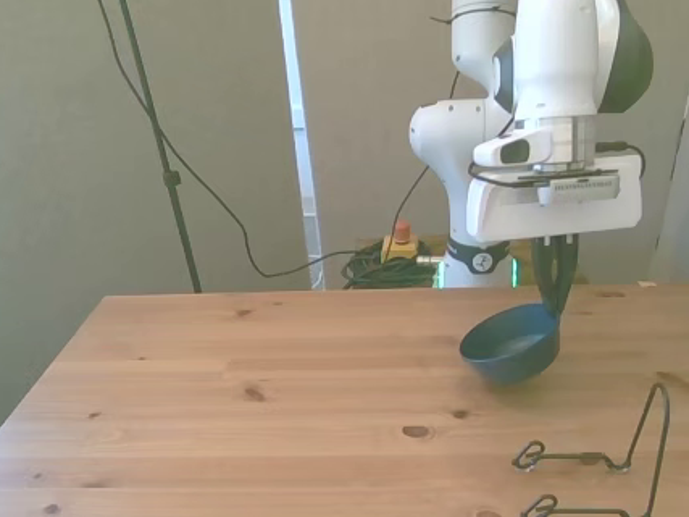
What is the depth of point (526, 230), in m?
0.699
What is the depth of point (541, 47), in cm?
63.4
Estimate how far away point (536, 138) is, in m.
0.655
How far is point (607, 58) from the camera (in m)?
0.709
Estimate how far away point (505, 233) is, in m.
0.697
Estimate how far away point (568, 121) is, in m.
0.648
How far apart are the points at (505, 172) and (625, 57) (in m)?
0.200
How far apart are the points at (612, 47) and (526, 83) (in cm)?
13.3
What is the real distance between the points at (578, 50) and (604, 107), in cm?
13.3
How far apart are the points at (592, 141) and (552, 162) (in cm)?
4.9
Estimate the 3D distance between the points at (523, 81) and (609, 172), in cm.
13.7
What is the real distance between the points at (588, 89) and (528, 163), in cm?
9.3
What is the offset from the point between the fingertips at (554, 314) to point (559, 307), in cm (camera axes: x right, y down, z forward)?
0.2, -0.7, -1.3
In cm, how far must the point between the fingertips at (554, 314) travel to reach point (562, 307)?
1.6
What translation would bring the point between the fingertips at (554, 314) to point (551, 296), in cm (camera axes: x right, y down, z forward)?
-0.9, -2.0, -1.9
